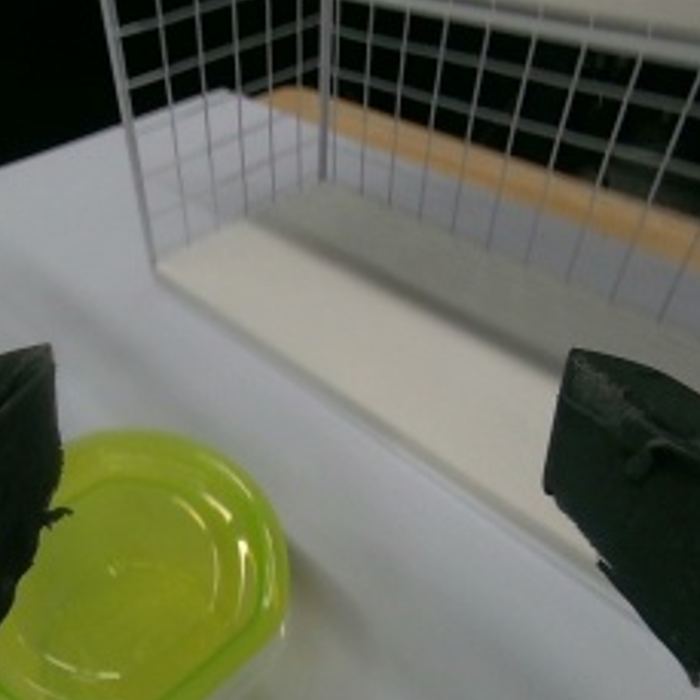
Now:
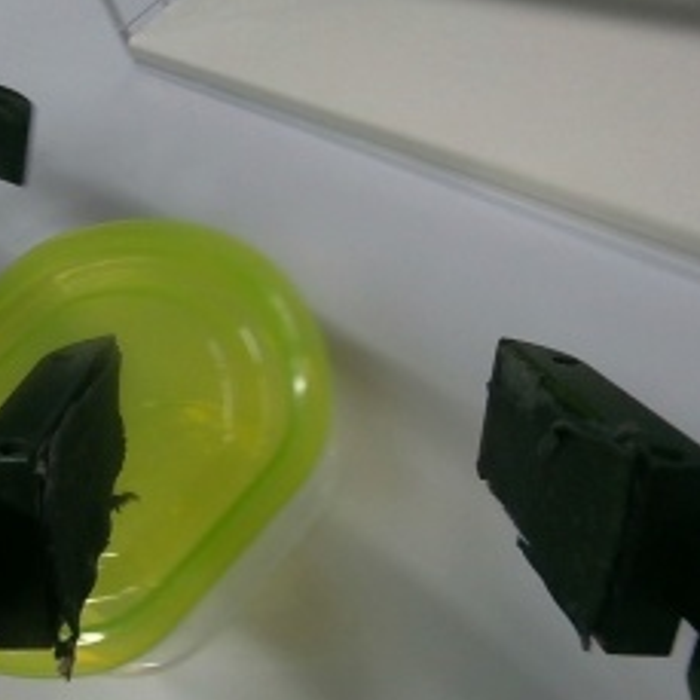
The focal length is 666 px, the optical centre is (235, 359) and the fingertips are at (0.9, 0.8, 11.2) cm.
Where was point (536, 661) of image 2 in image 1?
out of view
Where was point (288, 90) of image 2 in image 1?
[275, 341]
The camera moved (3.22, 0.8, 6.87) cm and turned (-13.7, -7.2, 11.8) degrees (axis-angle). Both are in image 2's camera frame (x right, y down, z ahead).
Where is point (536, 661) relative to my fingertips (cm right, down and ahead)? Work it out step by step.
Match in image 1: out of view, so can't triangulate
Estimated depth ≈ 14.6 cm
Right of the camera = (x − centre x) × depth / focal length = (536 − 235) × 14.6 / 666 = 6.6 cm
Down from the camera = (y − centre y) × depth / focal length = (661 − 359) × 14.6 / 666 = 6.6 cm
From the fingertips = (right, down, depth) − fingertips = (6.6, 6.6, 14.6) − (0.9, 0.8, 11.2) = (5.7, 5.8, 3.4) cm
Between the fingers? no
